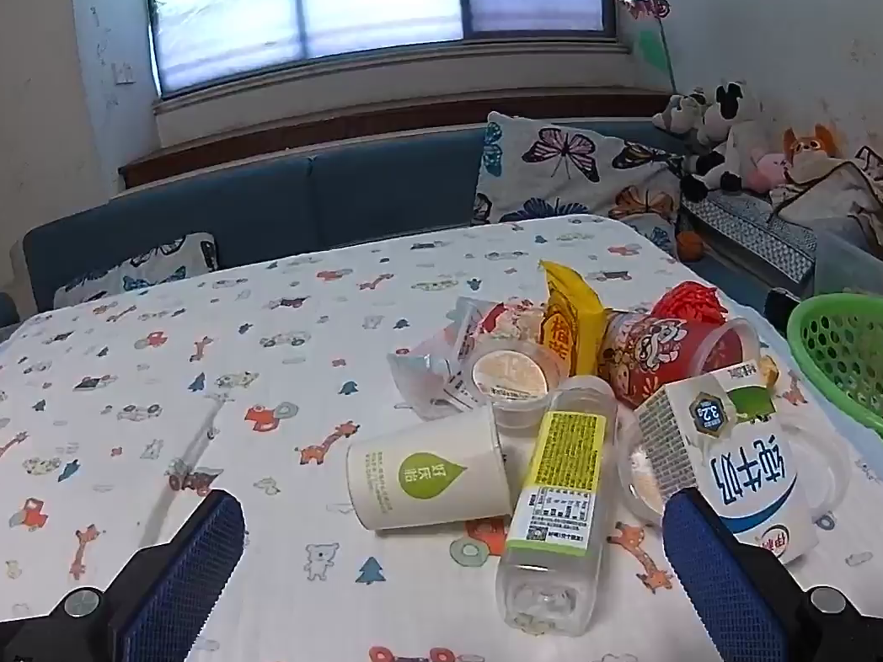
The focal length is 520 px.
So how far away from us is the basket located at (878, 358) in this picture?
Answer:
45.9 cm
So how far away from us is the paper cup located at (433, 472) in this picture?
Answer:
25.6 cm
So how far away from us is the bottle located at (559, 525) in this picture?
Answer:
21.6 cm
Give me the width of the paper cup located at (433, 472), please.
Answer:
5.4 cm
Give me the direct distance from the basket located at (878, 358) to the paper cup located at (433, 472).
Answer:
55.8 cm
